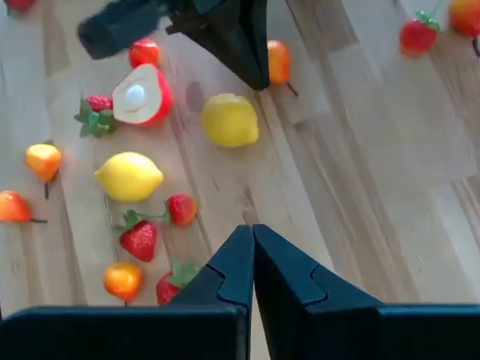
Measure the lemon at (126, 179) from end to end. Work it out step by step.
Physical span ≈ 4.6 cm
Opposite edges: (110, 196), (148, 158)
Apparent span = √((148 - 110)² + (196 - 158)²) = 54 px
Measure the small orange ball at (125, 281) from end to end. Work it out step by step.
Physical span ≈ 3.2 cm
Opposite edges: (105, 271), (139, 288)
Apparent span = √((139 - 105)² + (288 - 271)²) = 38 px
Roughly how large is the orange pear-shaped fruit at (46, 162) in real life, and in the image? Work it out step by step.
Physical span ≈ 3.3 cm
Opposite edges: (30, 146), (56, 172)
Apparent span = √((56 - 30)² + (172 - 146)²) = 37 px
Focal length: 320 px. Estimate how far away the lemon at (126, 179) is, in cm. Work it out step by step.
Distance from the camera = focal length × physical span / apparent span = 320 × 4.6 / 54 = 27.3 cm
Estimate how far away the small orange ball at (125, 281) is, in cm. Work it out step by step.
Distance from the camera = focal length × physical span / apparent span = 320 × 3.2 / 38 = 26.9 cm
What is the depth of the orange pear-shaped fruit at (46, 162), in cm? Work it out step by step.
Distance from the camera = focal length × physical span / apparent span = 320 × 3.3 / 37 = 28.5 cm
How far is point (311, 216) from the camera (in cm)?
26.7
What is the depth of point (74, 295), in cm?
30.2
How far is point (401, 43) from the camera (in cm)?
26.9
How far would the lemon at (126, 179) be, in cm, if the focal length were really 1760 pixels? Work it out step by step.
Distance from the camera = focal length × physical span / apparent span = 1760 × 4.6 / 54 = 149.9 cm
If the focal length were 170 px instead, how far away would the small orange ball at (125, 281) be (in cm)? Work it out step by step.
Distance from the camera = focal length × physical span / apparent span = 170 × 3.2 / 38 = 14.3 cm
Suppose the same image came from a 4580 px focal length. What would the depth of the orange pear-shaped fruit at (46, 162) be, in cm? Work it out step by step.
Distance from the camera = focal length × physical span / apparent span = 4580 × 3.3 / 37 = 408.5 cm
